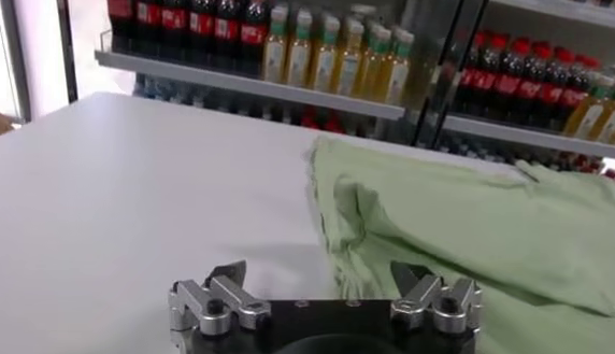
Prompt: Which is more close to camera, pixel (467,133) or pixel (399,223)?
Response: pixel (399,223)

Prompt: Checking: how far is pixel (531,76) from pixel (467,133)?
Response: about 30.0 centimetres

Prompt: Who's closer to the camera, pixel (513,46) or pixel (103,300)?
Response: pixel (103,300)

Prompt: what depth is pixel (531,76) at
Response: about 104.6 centimetres

